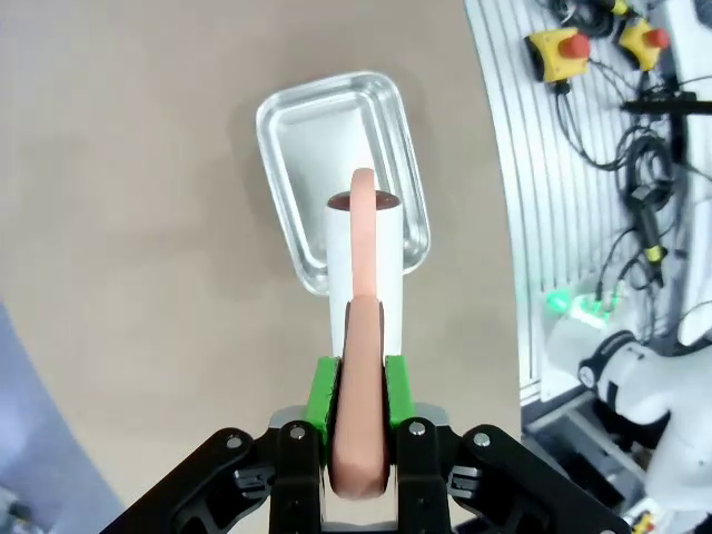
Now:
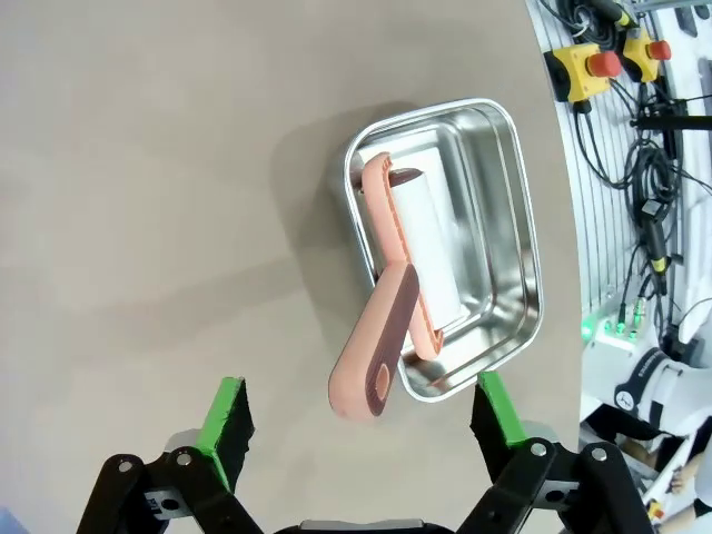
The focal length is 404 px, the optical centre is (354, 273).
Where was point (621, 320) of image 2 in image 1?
[597, 299]
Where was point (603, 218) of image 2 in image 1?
[586, 197]
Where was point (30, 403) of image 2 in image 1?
[61, 271]
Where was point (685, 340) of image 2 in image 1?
[686, 342]
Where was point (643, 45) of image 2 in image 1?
[640, 33]
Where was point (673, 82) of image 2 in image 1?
[682, 74]
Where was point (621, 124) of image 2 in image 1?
[614, 109]
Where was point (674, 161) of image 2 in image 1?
[678, 153]
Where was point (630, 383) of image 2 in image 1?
[593, 359]
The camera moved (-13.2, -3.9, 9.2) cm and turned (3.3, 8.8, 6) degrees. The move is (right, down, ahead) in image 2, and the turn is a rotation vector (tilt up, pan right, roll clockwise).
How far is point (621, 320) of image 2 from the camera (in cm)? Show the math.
Match in image 1: (597, 299)
Lens distortion: too large to triangulate
Depth ≈ 61.0 cm
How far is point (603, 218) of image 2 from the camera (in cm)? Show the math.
Match in image 1: (586, 197)
Lens distortion: too large to triangulate
Depth ≈ 60.4 cm
